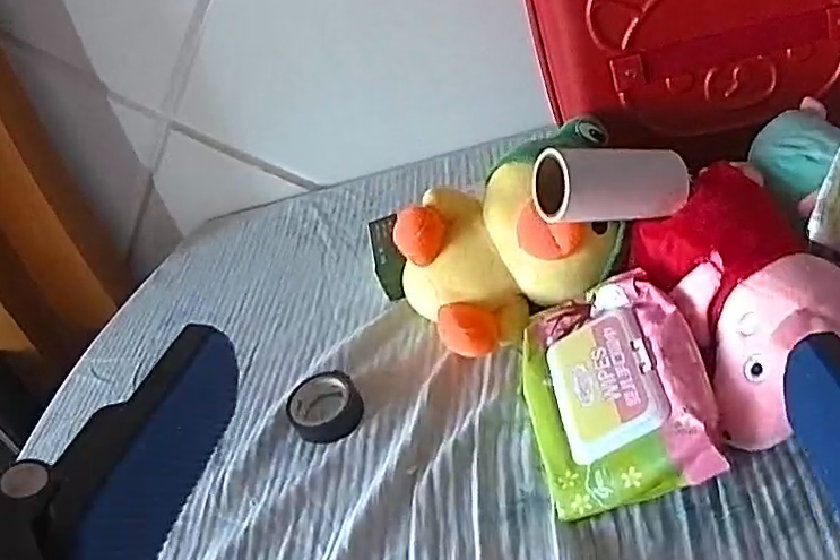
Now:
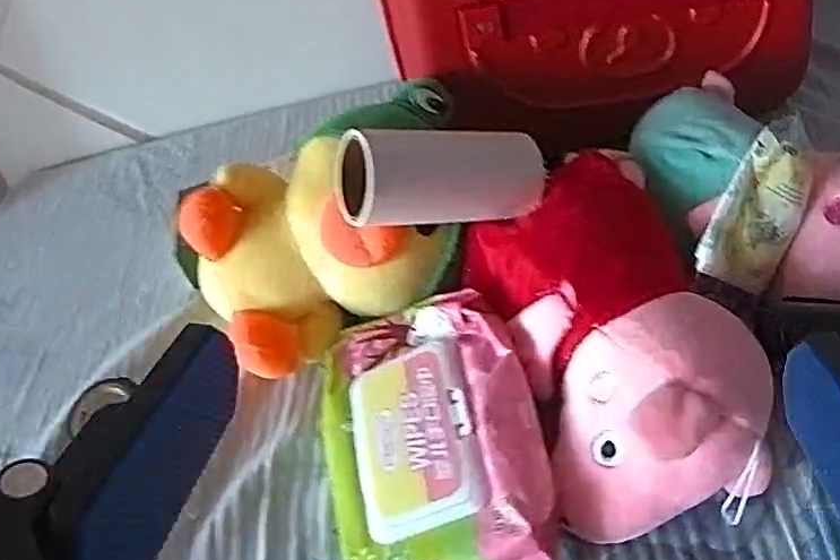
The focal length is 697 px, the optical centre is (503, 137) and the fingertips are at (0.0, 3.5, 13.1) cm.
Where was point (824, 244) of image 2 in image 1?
out of view
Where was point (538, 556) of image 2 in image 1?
[711, 451]
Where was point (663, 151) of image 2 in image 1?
[775, 158]
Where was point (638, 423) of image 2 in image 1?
[778, 343]
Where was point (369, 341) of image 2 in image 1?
[558, 318]
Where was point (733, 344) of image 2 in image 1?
out of view
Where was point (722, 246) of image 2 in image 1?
[827, 219]
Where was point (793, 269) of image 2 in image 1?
out of view
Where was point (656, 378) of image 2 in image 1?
[788, 309]
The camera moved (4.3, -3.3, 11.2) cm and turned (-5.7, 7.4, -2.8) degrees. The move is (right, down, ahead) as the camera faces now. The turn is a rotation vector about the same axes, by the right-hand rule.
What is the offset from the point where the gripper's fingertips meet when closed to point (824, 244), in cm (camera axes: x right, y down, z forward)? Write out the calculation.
Match in image 1: out of view, so can't triangulate
Estimated depth: about 32.8 cm
Right of the camera: about 16.5 cm
Down from the camera: about 5.5 cm
Offset = (right, down, depth) - fingertips = (16.5, 5.5, 32.8) - (0.0, 3.5, 13.1) = (16.5, 2.0, 19.7) cm
If I closed now, would that point be between the fingertips? no
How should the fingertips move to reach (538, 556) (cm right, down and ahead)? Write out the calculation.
Match in image 1: (711, 451)
Lens distortion: too large to triangulate
Estimated depth: about 24.5 cm
Right of the camera: about 1.4 cm
Down from the camera: about 16.9 cm
Offset = (right, down, depth) - fingertips = (1.4, 16.9, 24.5) - (0.0, 3.5, 13.1) = (1.4, 13.4, 11.4) cm
If I closed now, would that point be between the fingertips? no
